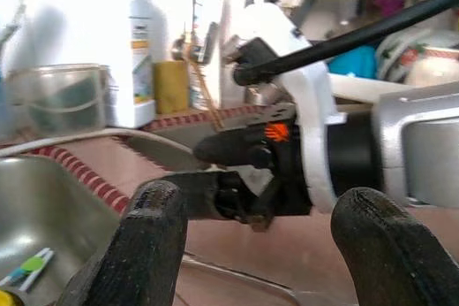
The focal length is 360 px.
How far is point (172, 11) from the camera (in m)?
0.649
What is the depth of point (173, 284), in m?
0.086
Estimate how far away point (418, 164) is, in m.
0.157
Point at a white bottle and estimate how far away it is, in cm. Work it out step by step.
Position in the image: (124, 11)
Endpoints: (97, 47), (148, 45)
Size in the image = √((148 - 97)² + (47 - 45)²) = 51 px
Real size ≈ 7.4 cm
Distance from the camera = focal length × real size / size in the image = 360 × 7.4 / 51 = 52.2 cm
